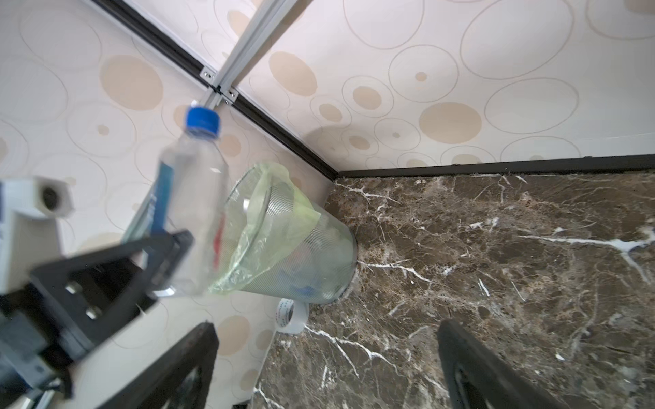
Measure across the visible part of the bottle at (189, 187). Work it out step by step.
True size ≈ 16.1 cm
Edge pixels: (178, 294), (199, 107)
Apparent size = √((199 − 178)² + (294 − 107)²) = 188 px
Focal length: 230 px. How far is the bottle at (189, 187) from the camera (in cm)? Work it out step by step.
Depth = focal length × true size / apparent size = 230 × 16.1 / 188 = 19.7 cm
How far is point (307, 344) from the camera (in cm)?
56.7
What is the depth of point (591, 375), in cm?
25.8
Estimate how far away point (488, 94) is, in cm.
34.0
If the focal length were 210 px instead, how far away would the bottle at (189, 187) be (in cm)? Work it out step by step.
Depth = focal length × true size / apparent size = 210 × 16.1 / 188 = 18.0 cm
